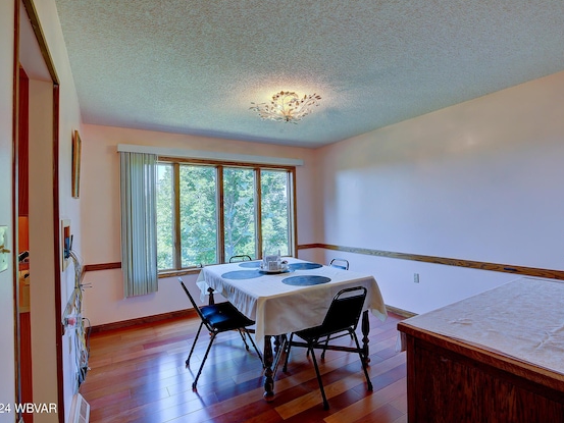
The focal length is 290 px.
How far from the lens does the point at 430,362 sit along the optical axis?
3.79ft

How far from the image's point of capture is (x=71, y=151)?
2094 millimetres

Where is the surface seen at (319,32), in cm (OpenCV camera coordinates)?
(23, -107, 174)

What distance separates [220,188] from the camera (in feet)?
14.0

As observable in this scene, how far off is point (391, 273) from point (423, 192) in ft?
3.68

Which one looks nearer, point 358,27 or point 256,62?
point 358,27

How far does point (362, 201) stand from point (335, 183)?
70 cm

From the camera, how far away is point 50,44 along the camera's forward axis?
1.40 meters

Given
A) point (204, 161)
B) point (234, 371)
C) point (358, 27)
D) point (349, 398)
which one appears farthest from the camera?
point (204, 161)

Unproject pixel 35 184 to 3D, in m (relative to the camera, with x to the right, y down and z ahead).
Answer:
(-1.12, -0.12, 1.42)

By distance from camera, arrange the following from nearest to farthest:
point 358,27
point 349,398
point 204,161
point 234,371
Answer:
point 358,27 → point 349,398 → point 234,371 → point 204,161

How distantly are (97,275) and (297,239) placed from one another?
2752 millimetres

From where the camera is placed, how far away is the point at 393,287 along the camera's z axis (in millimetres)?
3673

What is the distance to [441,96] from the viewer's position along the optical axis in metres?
2.72

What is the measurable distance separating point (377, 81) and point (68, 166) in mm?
2327

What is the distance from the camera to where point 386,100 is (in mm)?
2820

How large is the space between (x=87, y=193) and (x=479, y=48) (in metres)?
3.99

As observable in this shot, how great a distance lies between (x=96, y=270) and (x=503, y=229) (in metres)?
4.32

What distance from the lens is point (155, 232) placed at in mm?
3769

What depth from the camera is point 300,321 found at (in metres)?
2.15

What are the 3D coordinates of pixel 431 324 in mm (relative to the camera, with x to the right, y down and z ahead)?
(641, 483, 1218)

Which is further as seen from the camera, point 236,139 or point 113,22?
point 236,139

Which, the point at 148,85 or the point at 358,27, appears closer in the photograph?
the point at 358,27
